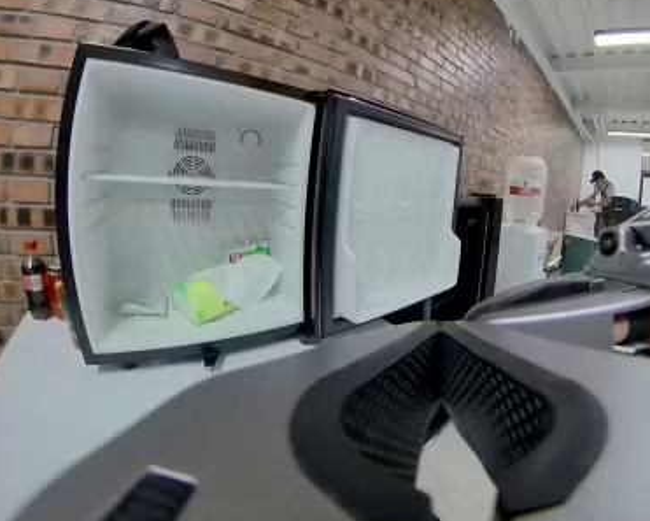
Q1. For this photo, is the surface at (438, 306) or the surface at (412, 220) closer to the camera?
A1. That's the surface at (412, 220).

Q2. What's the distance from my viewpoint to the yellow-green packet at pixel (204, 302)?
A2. I'd estimate 52.3 cm.

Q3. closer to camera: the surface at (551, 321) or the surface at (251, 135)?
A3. The surface at (551, 321) is closer to the camera.

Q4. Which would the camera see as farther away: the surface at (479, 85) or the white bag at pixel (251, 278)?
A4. It would be the surface at (479, 85).

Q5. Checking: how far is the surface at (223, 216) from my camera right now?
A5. 64.8 cm, roughly.

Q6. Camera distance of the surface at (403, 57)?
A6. The surface at (403, 57) sits about 86.2 cm away.

